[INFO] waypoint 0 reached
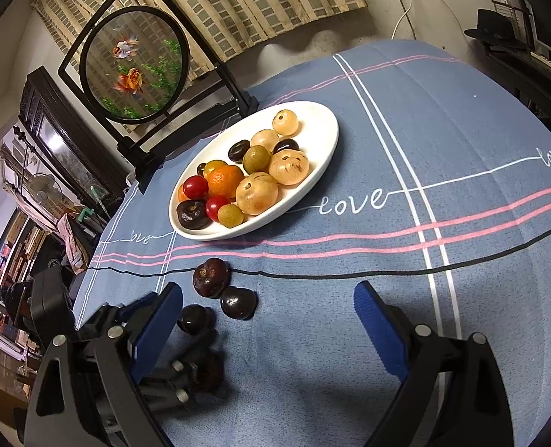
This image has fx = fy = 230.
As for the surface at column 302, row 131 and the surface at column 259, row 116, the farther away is the surface at column 259, row 116.
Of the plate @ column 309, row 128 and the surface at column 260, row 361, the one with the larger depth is the plate @ column 309, row 128.
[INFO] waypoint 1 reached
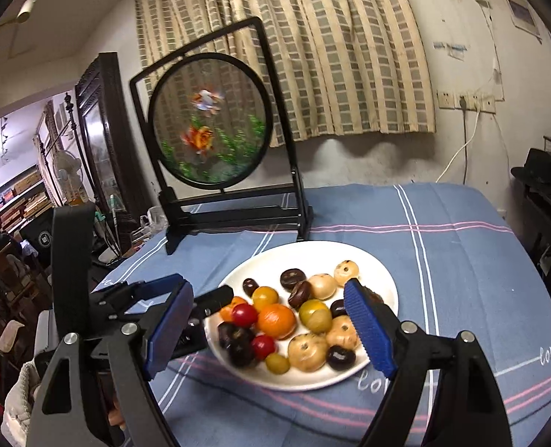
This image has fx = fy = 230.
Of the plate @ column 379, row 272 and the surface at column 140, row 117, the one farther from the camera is the surface at column 140, row 117.
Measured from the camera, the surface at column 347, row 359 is 0.19 meters away.
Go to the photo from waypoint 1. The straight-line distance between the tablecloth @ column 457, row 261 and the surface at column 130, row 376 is 0.39 meters.
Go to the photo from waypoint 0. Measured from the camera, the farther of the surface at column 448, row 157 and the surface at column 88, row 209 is the surface at column 88, row 209.
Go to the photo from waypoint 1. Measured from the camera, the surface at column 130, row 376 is 0.05 meters away.
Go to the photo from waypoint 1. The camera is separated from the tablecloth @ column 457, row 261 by 0.27 meters.
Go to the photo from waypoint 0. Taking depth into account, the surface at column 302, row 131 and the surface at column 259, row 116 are 0.10 meters apart.
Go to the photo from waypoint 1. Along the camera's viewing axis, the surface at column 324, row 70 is 0.75 meters out.
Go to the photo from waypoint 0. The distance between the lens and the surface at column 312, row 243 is 0.19 meters.
